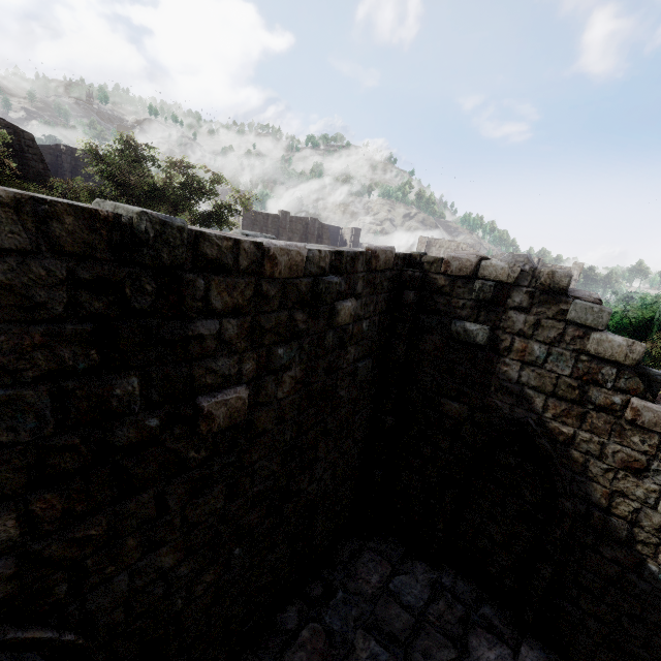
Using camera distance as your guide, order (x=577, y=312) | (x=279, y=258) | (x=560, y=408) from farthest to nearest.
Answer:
(x=560, y=408), (x=577, y=312), (x=279, y=258)

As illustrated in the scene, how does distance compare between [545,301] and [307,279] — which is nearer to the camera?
[307,279]

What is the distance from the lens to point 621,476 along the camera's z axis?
5488 millimetres

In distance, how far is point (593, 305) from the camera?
17.7ft

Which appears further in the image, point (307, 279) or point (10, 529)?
point (307, 279)

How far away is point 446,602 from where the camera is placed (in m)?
6.94

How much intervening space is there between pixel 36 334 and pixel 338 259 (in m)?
3.30

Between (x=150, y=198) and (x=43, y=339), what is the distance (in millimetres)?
22603

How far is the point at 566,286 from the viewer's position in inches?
217

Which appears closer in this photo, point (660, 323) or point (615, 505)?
point (615, 505)

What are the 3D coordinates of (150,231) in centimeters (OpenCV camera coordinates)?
(-126, -69, 232)

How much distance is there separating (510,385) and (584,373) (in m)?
1.14

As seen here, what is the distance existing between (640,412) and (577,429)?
2.95 ft

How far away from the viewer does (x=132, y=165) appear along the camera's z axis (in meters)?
21.9

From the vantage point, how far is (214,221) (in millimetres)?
26938

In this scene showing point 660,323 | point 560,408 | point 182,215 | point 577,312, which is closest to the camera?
point 577,312

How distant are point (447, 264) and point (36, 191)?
26.4 metres

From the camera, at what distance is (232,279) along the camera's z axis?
10.3ft

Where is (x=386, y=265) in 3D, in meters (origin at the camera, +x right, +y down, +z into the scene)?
(0.99, -1.14, 5.81)

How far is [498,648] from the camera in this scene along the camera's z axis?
6.29 m

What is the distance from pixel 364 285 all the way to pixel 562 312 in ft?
11.3

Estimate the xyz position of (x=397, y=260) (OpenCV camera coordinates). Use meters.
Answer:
(1.28, -1.34, 6.35)

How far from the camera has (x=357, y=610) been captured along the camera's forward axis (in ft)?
21.5
